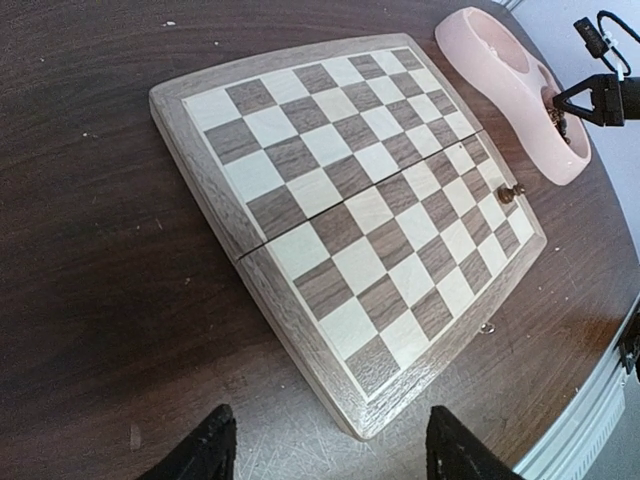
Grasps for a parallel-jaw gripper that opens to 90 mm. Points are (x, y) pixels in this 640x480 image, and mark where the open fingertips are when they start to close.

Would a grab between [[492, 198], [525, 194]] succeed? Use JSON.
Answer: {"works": true}

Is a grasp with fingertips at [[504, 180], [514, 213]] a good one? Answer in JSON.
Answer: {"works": true}

